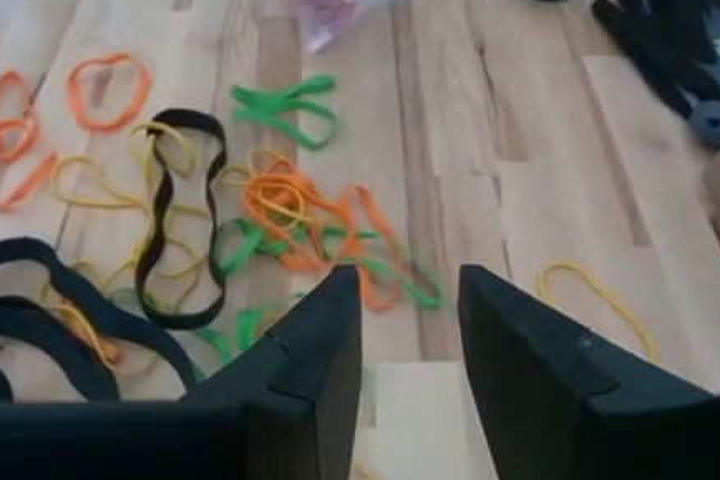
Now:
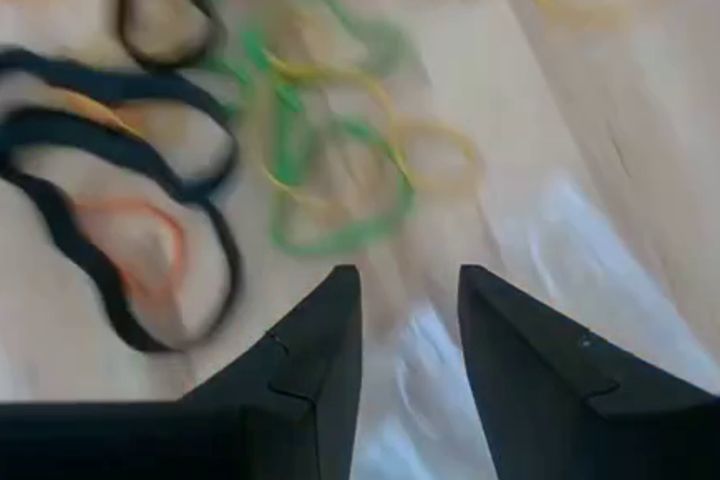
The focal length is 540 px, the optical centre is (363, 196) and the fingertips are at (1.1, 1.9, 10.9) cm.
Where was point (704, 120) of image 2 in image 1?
out of view
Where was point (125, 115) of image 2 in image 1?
[105, 345]
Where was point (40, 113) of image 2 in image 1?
[32, 309]
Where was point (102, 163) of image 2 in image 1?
[62, 378]
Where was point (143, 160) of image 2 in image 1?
[98, 392]
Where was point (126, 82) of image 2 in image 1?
[123, 316]
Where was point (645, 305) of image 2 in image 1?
out of view
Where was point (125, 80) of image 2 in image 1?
[123, 314]
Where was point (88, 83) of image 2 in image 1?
[89, 302]
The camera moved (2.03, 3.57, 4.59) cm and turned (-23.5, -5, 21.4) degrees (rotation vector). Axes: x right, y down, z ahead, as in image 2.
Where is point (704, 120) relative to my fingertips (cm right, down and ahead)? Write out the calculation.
In image 1: out of view, so can't triangulate
Depth ≈ 20.5 cm
Right of the camera ≈ 13.1 cm
Down from the camera ≈ -2.9 cm
Offset = (right, down, depth) − fingertips = (13.1, -2.9, 20.5) − (1.1, 1.9, 10.9) = (12.0, -4.8, 9.6) cm
Between the fingers? no
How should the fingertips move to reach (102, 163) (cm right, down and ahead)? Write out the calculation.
In image 1: (62, 378)
Lens distortion: small
Corrected for the turn = (62, 378) rotated by (23.5, 5, -21.4) degrees = (179, 229)
Shift in x = 179 − 102 = 77 px
Pixels from centre = 179 − 363 = -184 px
Depth = (focal length × move right − pixels from centre × move ahead) ÷ shift = (540 × 2.03 − (-184) × 4.59) ÷ 77 = (1096.2 − (-844.56)) ÷ 77 = 1940.76 ÷ 77 = 25.2 cm
Right of the camera = (x − centre x) × depth ÷ focal length = (102 − 363) × 25.2 ÷ 540 = -12.2 cm
Down from the camera = (y − centre y) × depth ÷ focal length = (163 − 196) × 25.2 ÷ 540 = -1.5 cm
Offset = (right, down, depth) − fingertips = (-12.2, -1.5, 25.2) − (1.1, 1.9, 10.9) = (-13.3, -3.4, 14.3) cm
Between the fingers? no
